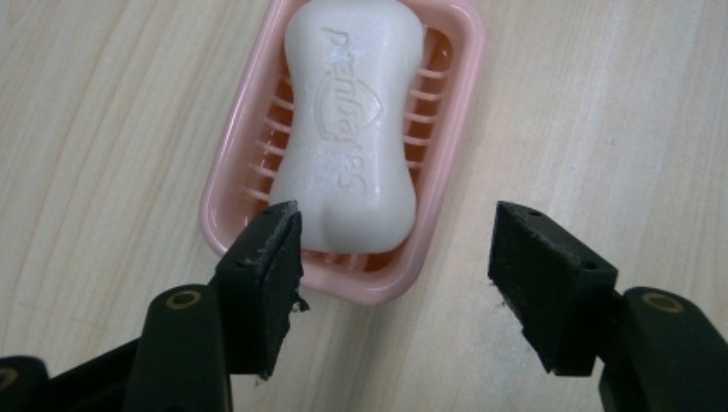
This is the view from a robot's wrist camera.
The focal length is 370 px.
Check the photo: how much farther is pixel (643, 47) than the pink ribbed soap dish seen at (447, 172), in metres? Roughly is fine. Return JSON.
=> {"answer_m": 0.03}
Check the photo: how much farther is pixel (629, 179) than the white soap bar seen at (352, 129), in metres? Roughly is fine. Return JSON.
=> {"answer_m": 0.04}
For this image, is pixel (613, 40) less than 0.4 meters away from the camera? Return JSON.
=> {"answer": true}
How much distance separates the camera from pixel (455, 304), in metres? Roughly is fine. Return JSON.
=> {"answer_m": 0.16}
